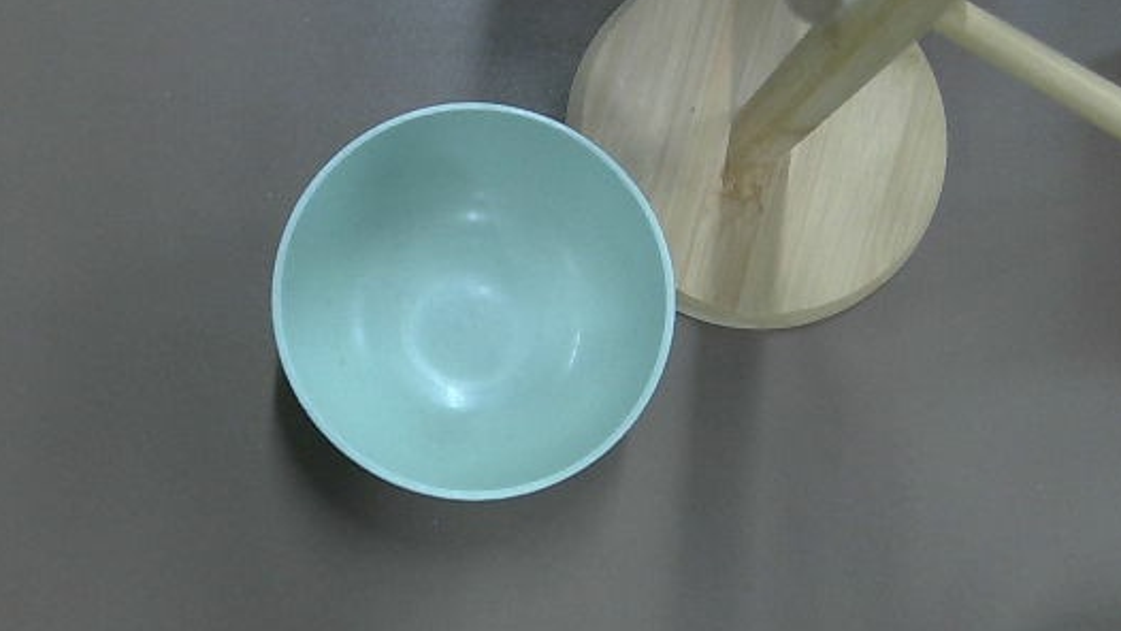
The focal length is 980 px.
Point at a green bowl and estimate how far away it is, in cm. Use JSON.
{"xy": [472, 299], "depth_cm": 37.5}
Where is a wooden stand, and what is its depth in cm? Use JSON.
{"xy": [768, 150], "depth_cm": 36.3}
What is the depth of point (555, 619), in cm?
37.4
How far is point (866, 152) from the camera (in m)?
0.39
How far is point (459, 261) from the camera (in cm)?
37.4
